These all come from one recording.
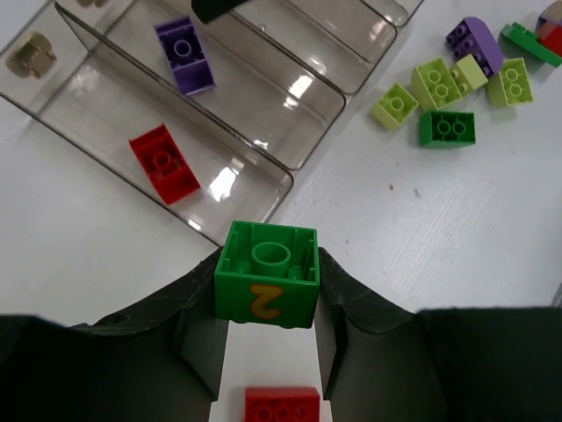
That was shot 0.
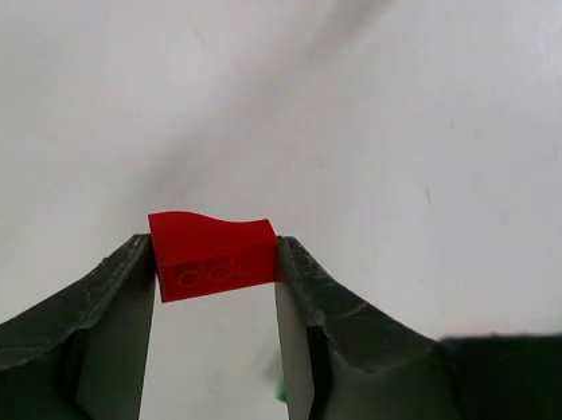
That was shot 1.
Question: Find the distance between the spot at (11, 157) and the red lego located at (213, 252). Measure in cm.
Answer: 12.7

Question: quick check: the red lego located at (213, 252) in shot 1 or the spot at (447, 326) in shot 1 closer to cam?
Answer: red lego located at (213, 252) in shot 1

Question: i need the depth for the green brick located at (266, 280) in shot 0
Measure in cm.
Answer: 10.7

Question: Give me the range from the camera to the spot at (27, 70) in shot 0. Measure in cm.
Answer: 27.1

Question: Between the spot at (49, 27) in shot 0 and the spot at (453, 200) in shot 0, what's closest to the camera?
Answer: spot at (49, 27) in shot 0

